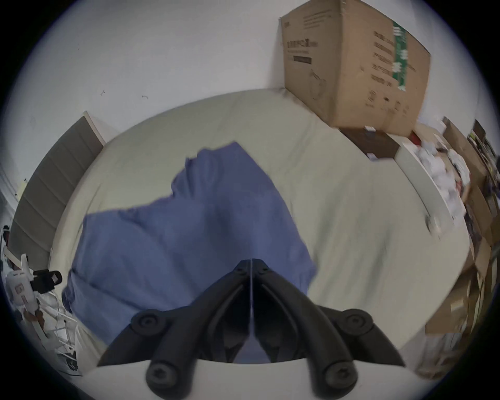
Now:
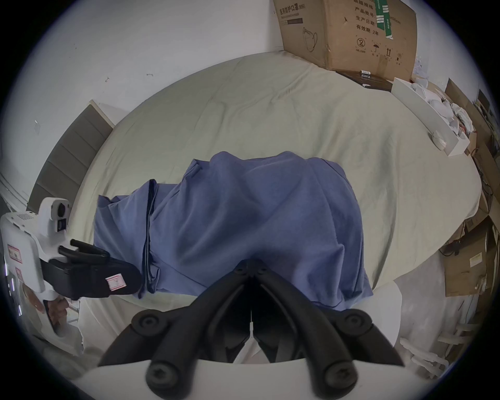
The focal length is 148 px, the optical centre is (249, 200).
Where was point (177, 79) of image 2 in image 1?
[172, 105]
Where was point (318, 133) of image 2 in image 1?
[313, 249]
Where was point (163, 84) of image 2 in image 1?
[158, 108]
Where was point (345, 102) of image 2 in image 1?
[349, 191]
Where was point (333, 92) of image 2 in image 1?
[339, 170]
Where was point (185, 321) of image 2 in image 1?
on the gripper
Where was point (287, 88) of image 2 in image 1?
[287, 161]
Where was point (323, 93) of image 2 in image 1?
[327, 173]
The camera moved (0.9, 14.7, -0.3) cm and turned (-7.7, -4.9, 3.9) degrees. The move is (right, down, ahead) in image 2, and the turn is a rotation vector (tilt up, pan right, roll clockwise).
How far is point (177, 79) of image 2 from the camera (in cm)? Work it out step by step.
In image 1: (172, 105)
Lens distortion: too large to triangulate
Estimated depth ≈ 72.9 cm
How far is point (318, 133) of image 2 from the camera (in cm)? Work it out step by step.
In image 1: (313, 249)
Lens distortion: too large to triangulate
Estimated depth ≈ 20.4 cm
